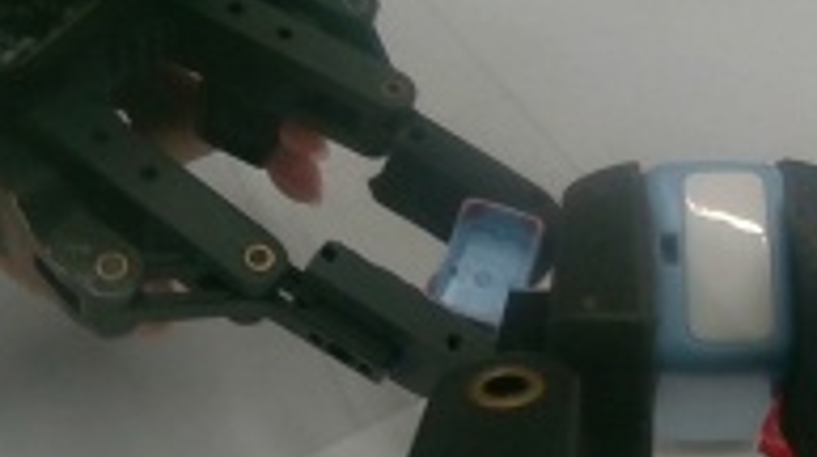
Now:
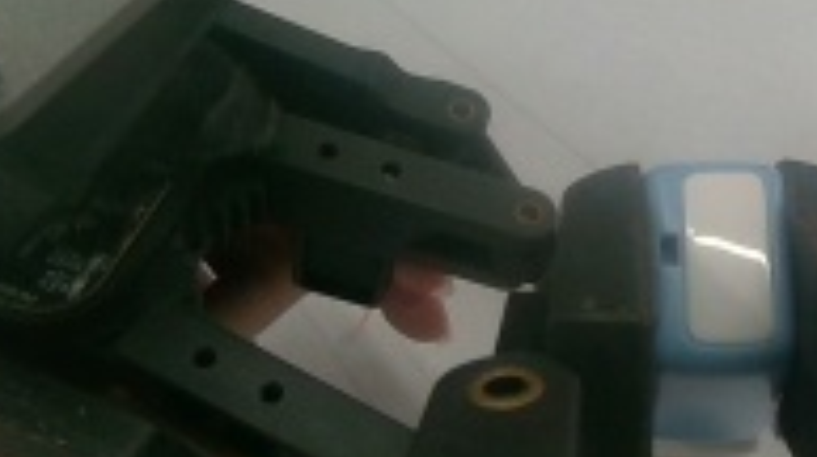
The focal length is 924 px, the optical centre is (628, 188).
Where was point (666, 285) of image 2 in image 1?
moved
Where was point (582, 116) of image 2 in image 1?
[560, 105]
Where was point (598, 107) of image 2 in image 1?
[577, 100]
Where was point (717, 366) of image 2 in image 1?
moved
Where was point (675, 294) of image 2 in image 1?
moved
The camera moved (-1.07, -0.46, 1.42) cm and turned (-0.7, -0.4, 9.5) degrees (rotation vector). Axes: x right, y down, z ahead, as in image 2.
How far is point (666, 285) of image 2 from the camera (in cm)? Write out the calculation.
Same point in image 1: it moved, so can't triangulate
Depth by eye ~ 9.0 cm
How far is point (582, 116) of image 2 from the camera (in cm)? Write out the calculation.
Same point in image 1: (560, 105)
Lens distortion: small
Corrected for the turn = (560, 105) rotated by (0.7, 0.4, -9.5) degrees = (553, 106)
Shift in x = 553 - 582 = -29 px
Pixels from centre = 553 - 628 = -75 px
Depth = (focal length * move right - pixels from centre * move ahead) / shift = (924 * (-1.07) - (-75) * 1.42) / (-29) = (-988.68 - (-106.5)) / (-29) = -882.18 / (-29) = 30.4 cm
